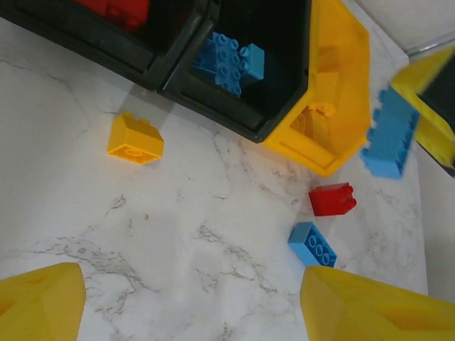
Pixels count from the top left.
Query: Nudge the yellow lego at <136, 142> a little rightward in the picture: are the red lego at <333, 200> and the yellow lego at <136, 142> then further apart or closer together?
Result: closer together
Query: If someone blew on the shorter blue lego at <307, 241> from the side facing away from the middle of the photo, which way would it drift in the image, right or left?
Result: left
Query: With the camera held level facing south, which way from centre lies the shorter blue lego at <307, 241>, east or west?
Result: west
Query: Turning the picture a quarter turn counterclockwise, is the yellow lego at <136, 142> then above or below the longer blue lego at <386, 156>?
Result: below
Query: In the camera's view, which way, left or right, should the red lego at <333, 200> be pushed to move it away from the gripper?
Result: right
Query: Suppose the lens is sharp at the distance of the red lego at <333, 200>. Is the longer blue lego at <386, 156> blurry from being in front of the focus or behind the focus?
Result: in front of the focus
